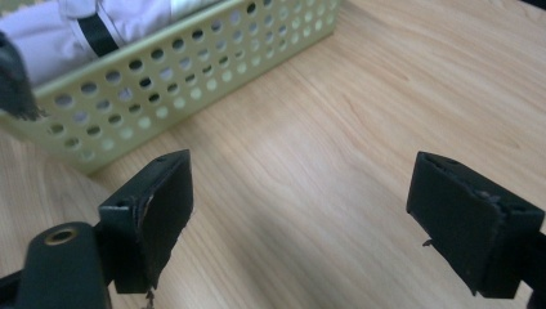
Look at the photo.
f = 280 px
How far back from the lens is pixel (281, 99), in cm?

24.5 centimeters.

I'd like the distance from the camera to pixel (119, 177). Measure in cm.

21.1 centimeters.

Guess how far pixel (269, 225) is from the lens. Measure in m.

0.187 meters.

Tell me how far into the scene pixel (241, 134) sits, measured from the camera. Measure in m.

0.227 meters.

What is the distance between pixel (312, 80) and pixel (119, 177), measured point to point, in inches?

7.1 inches.

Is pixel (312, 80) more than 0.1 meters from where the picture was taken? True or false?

True.

